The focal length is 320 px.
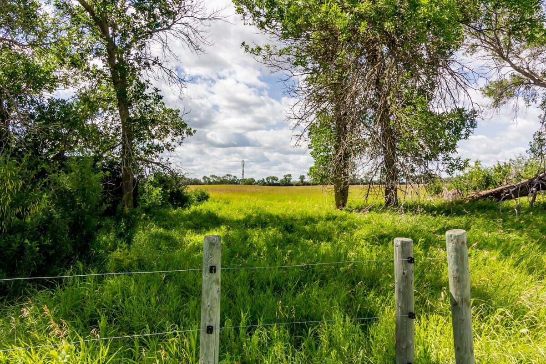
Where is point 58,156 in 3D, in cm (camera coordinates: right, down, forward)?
(-723, -85, 1083)

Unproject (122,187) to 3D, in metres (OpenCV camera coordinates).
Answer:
(-6.15, 0.23, 13.16)

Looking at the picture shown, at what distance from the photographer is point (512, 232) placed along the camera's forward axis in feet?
25.7

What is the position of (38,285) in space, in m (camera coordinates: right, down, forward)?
(-3.72, 1.64, 5.11)

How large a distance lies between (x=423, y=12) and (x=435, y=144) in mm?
3322

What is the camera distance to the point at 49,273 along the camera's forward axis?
5.27 meters

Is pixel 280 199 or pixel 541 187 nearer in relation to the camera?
pixel 541 187

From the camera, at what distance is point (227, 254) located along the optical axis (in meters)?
6.29

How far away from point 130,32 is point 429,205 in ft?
41.7

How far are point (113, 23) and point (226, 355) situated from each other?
12.5 m

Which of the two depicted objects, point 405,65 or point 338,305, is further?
point 405,65

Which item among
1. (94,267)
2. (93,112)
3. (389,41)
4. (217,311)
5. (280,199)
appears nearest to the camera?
(217,311)

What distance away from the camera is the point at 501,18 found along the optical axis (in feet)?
42.7

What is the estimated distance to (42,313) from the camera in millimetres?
4246

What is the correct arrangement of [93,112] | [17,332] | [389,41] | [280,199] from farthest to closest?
[280,199] > [93,112] > [389,41] > [17,332]

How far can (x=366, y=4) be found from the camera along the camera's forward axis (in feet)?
27.9

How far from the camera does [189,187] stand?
1845cm

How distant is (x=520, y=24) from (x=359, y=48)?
4.86 m

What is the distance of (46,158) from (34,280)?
6169mm

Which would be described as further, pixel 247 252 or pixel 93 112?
pixel 93 112

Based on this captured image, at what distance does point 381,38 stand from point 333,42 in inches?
59.8

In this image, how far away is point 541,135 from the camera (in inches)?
530

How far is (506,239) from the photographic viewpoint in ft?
23.4
